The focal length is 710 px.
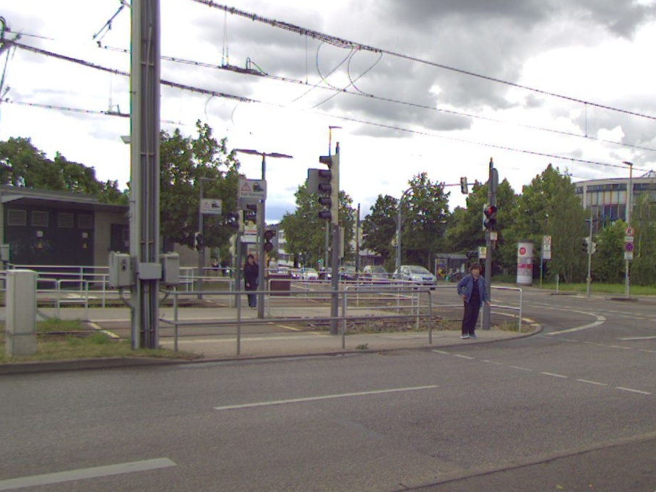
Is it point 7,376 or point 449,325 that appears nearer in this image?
point 7,376

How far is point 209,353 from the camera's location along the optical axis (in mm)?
10859

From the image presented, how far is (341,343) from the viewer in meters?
12.2

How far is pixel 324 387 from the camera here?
8242 millimetres

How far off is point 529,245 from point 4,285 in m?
59.0

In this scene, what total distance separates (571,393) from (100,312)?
12034 mm

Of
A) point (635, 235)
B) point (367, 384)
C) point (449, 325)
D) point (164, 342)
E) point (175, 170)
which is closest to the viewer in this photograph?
point (367, 384)

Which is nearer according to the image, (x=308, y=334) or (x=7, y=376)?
(x=7, y=376)

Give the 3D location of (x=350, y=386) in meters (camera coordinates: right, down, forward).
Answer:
(0.28, 1.59, 8.33)

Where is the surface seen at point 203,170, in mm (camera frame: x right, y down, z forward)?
(-5468, -3210, 31946)

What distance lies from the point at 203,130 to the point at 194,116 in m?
0.73

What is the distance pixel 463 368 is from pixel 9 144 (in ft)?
157

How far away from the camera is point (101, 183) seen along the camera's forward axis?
2868 inches

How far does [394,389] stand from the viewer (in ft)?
27.0

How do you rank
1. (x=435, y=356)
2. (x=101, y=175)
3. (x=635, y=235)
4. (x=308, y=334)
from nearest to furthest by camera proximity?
(x=435, y=356)
(x=308, y=334)
(x=635, y=235)
(x=101, y=175)

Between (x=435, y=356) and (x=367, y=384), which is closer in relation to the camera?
(x=367, y=384)

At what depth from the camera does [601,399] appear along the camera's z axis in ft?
25.3

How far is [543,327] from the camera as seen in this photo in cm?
1663

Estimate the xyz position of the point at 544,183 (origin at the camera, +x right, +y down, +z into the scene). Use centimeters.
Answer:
(2286, -632, 7389)

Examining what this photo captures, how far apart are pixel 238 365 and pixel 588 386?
4654 mm

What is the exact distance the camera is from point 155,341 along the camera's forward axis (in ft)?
38.6

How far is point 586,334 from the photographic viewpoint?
15209 mm

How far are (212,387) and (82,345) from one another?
140 inches
